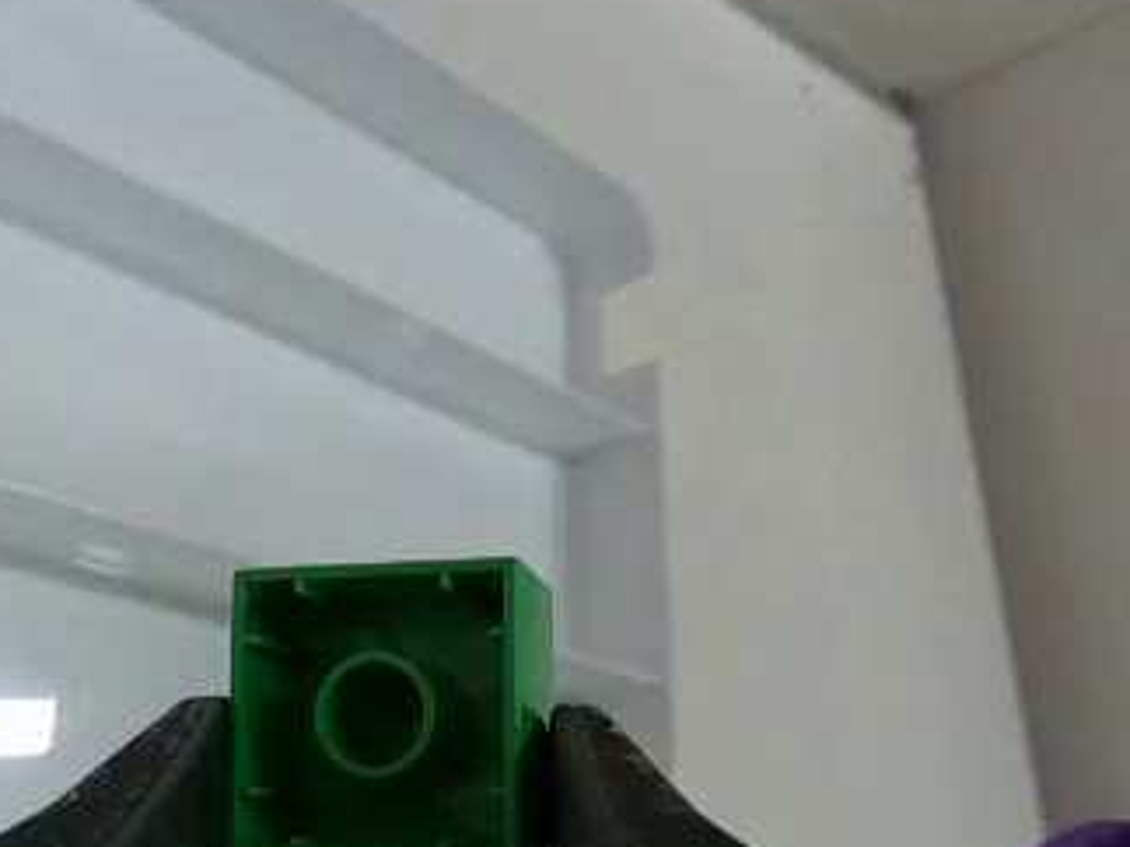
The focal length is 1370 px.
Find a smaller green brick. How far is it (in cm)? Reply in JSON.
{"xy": [393, 684], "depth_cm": 14.8}
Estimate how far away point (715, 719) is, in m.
0.473
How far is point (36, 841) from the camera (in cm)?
10.2
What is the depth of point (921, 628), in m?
0.602
